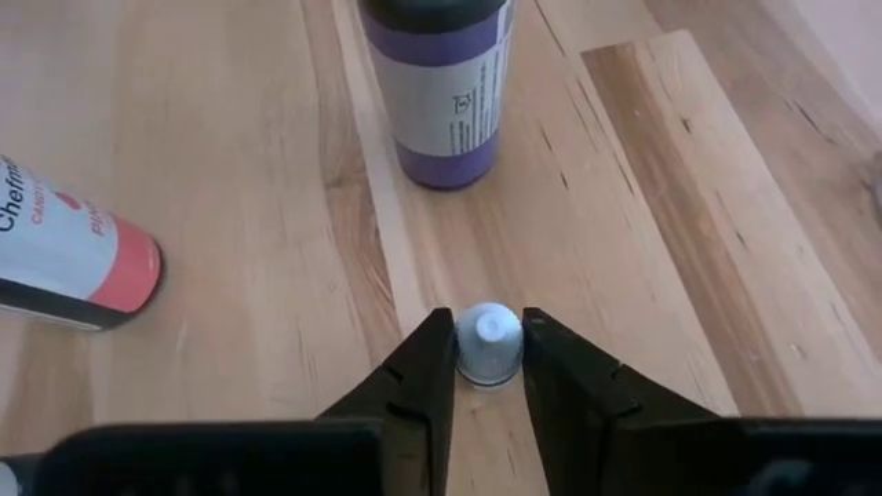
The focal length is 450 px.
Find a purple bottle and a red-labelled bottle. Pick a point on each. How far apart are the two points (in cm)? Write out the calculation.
Purple bottle: at (438, 83), depth ≈ 10.2 cm
Red-labelled bottle: at (70, 269), depth ≈ 11.0 cm
Difference in the image plane ≈ 10.2 cm
Depth difference = 11.0 − 10.2 = 0.8 cm
Total distance = √(difference in the image plane² + depth difference²) = √(10.2² + 0.8²) = 10.2 cm
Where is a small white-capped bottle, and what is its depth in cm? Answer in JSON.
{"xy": [488, 341], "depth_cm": 9.0}
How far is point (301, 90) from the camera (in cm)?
17.0
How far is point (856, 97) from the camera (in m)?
0.159
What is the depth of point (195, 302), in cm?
14.2
